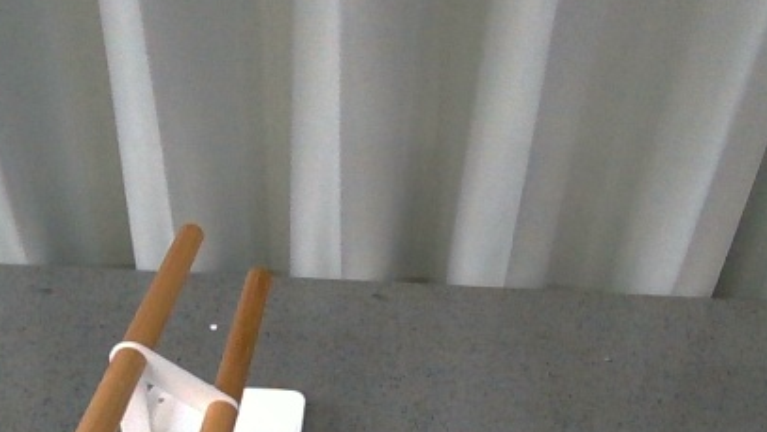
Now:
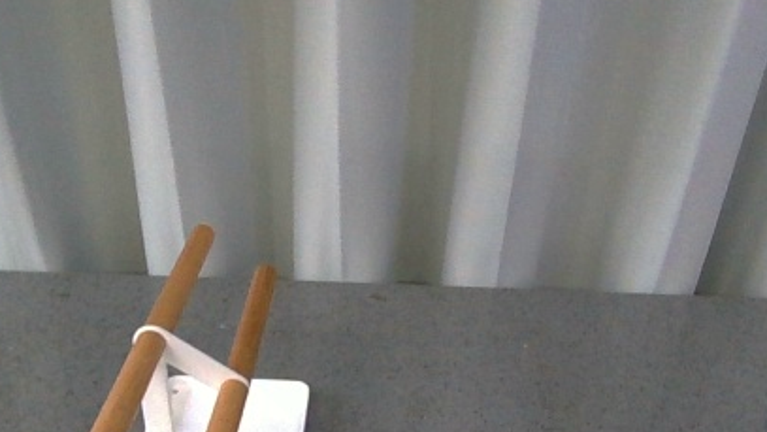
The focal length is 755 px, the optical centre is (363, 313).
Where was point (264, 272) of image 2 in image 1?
[257, 278]
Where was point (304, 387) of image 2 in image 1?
[299, 398]
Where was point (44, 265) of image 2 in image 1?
[25, 257]
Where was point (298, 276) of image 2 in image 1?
[295, 273]
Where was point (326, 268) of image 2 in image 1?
[325, 265]
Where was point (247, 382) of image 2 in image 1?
[237, 401]
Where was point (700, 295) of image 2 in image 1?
[719, 298]
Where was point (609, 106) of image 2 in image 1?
[629, 97]
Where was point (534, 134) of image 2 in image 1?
[549, 127]
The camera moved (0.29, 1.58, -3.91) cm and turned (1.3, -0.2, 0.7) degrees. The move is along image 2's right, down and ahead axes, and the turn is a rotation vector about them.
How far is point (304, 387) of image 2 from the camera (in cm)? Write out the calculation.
Same point in image 1: (299, 398)
Lens distortion: small
Without the rotation = (299, 398) rotated by (-1.3, 0.2, -0.7) degrees = (303, 416)
Disparity in y = 416 - 387 = 29 px
Pixels from centre = 416 - 313 = 103 px
Depth = (focal length × move down - pixels from centre × move ahead) / disparity = (755 × 1.58 - 103 × (-3.91)) / 29 = (1192.9 - (-402.73)) / 29 = 1595.63 / 29 = 55.0 cm
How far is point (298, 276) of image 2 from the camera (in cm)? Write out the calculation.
Same point in image 1: (295, 273)
Lens distortion: small
Without the rotation = (295, 273) rotated by (-1.3, 0.2, -0.7) degrees = (297, 291)
Disparity in y = 291 - 276 = 15 px
Pixels from centre = 291 - 313 = -22 px
Depth = (focal length × move down - pixels from centre × move ahead) / disparity = (755 × 1.58 - (-22) × (-3.91)) / 15 = (1192.9 - 86.02) / 15 = 1106.88 / 15 = 73.8 cm
